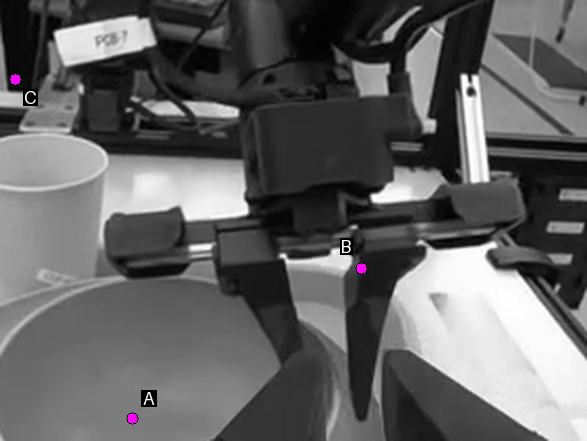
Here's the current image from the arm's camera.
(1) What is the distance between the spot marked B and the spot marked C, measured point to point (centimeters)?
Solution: 100.6 centimetres
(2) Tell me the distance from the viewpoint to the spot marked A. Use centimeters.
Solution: 34.8 centimetres
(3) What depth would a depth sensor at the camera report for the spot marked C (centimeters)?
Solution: 113.8 centimetres
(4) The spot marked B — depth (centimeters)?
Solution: 29.6 centimetres
